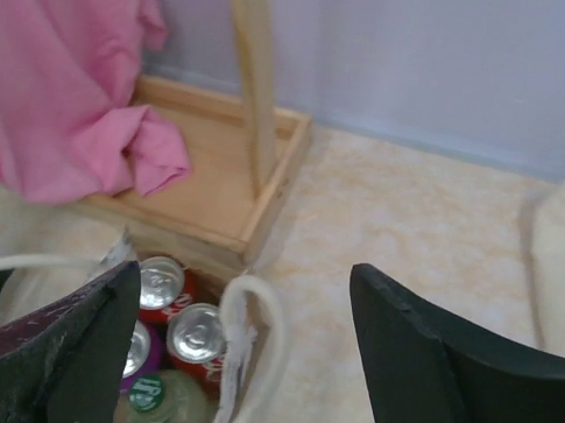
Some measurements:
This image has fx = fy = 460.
(1) At what distance from the camera does pixel (167, 96) appear? Tell me briefly.
Solution: Roughly 0.700 m from the viewpoint.
(2) Estimate depth: pixel (189, 195). Tell me briefly.
Solution: Roughly 0.620 m from the viewpoint.
(3) How far off is pixel (8, 99) from whoever took this picture? Tell me briefly.
Solution: It's about 0.478 m away.
(4) What's the distance from my viewpoint to pixel (122, 188)? Tell me briefly.
Solution: Depth: 0.606 m.
(5) Where along the depth axis is pixel (59, 152), counting from the camera? Tell me briefly.
Solution: I'd estimate 0.559 m.
(6) Looking at this photo, what's the depth of pixel (428, 32)? Tell me briefly.
Solution: Roughly 0.564 m from the viewpoint.
(7) Range to pixel (422, 8)? Tell me briefly.
Solution: That's 0.543 m.
